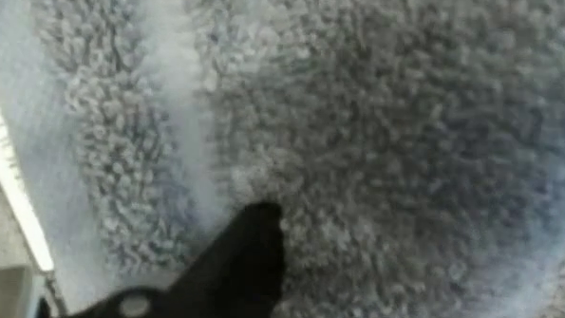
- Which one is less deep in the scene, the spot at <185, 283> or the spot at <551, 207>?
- the spot at <185, 283>
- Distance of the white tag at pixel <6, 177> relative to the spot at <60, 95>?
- around 0.9 inches
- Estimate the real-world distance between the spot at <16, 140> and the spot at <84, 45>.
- around 1.0 inches
